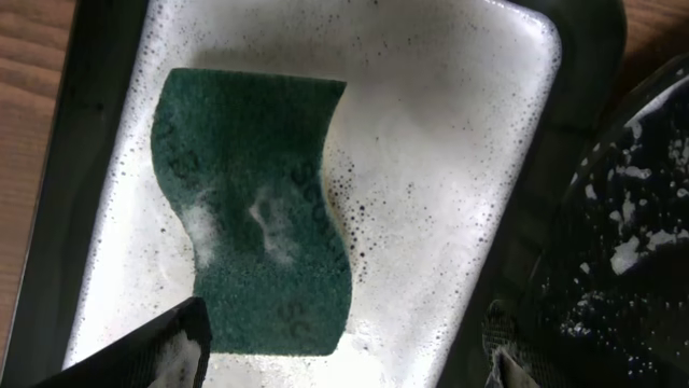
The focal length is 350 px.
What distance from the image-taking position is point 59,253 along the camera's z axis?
143 millimetres

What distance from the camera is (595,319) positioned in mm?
184

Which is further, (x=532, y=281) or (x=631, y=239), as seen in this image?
(x=631, y=239)

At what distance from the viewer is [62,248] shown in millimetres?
144

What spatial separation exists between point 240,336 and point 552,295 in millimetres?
155

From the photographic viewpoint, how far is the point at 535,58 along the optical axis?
6.24 inches

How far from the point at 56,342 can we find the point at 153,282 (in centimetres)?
4.8

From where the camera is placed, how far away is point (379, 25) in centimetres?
15.3

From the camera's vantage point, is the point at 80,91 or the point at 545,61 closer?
the point at 80,91

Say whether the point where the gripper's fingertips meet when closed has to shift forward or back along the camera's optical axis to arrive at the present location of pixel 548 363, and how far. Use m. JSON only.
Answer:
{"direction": "back", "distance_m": 0.027}

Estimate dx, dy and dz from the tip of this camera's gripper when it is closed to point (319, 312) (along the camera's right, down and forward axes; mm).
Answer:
(-11, 15, 51)

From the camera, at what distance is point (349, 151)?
0.16 metres

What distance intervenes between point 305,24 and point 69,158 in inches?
4.29

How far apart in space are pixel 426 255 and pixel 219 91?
0.12 meters

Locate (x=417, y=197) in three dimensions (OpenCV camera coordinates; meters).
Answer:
(0.033, 0.001, 0.165)

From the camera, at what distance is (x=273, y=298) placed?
14.3 cm

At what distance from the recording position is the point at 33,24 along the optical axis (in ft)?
0.50

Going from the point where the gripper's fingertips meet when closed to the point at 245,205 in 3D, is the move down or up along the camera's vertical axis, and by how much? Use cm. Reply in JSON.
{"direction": "up", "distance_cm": 3.0}

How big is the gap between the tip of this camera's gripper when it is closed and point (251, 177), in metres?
0.07

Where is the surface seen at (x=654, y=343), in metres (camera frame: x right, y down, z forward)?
(0.166, 0.080, 0.188)

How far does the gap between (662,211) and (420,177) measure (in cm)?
12.9

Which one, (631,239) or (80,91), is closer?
(80,91)

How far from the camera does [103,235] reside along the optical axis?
15.8 cm

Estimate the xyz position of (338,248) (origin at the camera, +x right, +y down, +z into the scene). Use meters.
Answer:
(-0.004, 0.022, 0.143)

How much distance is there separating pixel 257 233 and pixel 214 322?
43mm
